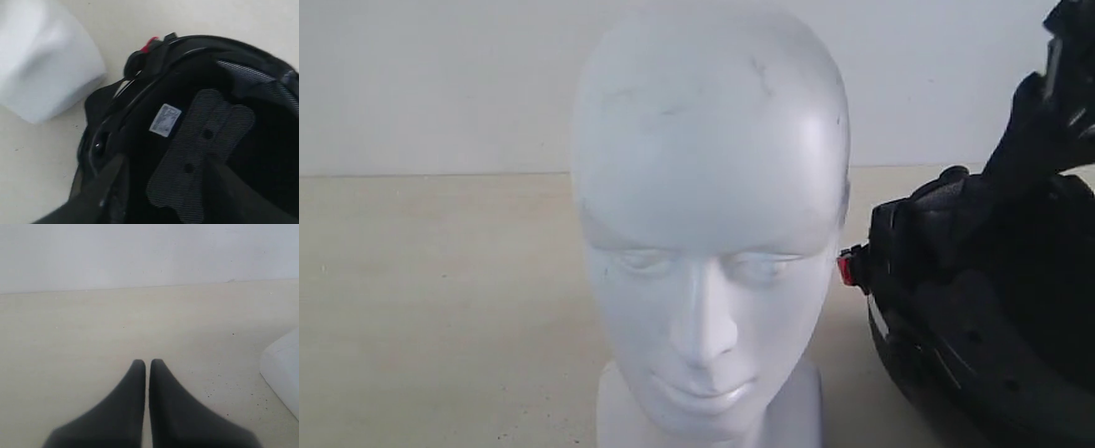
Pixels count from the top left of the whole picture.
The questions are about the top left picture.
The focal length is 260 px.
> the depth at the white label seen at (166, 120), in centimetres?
32 centimetres
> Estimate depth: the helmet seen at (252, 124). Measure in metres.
0.30 metres
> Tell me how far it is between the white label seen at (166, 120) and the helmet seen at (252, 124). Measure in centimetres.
10 centimetres
